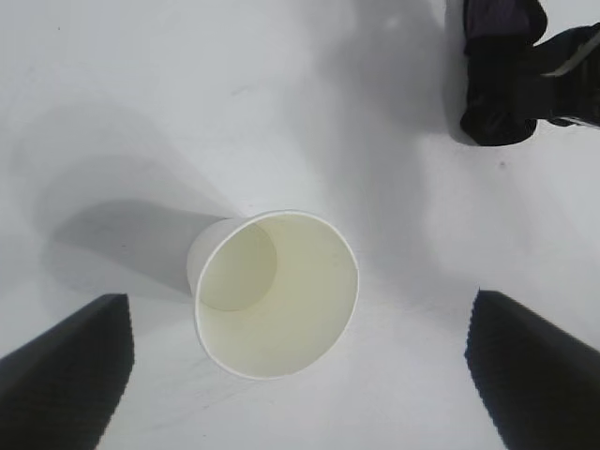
farthest of the spot at (376, 297) and the spot at (30, 203) ... spot at (376, 297)
the spot at (153, 142)/the spot at (442, 136) closer to camera ... spot at (153, 142)
the spot at (448, 84) depth (mm) ... 313
the spot at (292, 304) distance from viewpoint (mm) ... 247
